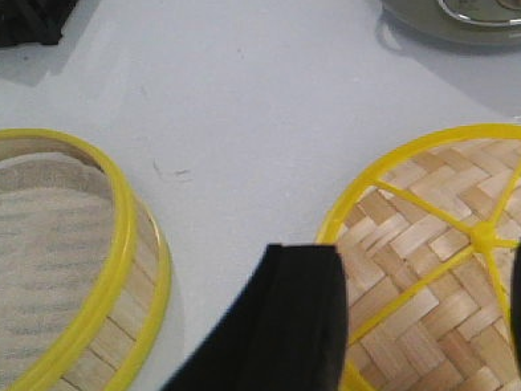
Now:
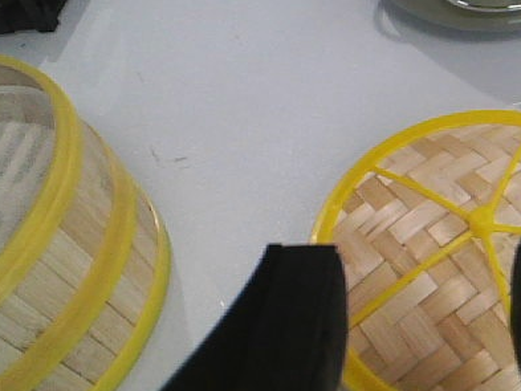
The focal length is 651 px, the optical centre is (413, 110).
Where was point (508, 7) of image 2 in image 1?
[509, 21]
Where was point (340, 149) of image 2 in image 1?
[341, 162]
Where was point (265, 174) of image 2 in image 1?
[267, 187]
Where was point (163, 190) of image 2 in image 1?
[164, 203]
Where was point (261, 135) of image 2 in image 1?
[263, 149]
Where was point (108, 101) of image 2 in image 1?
[110, 114]
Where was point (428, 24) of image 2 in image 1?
[430, 37]
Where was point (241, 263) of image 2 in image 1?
[242, 277]
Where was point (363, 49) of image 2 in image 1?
[365, 62]
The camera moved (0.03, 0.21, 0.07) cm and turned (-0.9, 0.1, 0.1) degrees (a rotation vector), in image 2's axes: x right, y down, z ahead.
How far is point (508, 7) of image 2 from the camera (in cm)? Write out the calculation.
In image 1: (509, 21)
Lens distortion: small
With the camera's turn undone = (509, 21) rotated by (0.9, -0.1, -0.1) degrees = (508, 10)
Disparity in y = 10 - 7 = 3 px, too small to triangulate
Depth ~ 48.9 cm
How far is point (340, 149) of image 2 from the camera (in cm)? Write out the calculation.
In image 1: (341, 162)
Lens distortion: small
With the camera's turn undone = (341, 162) rotated by (0.9, -0.1, -0.1) degrees = (340, 152)
Disparity in y = 152 - 149 = 3 px, too small to triangulate
Depth ~ 48.9 cm
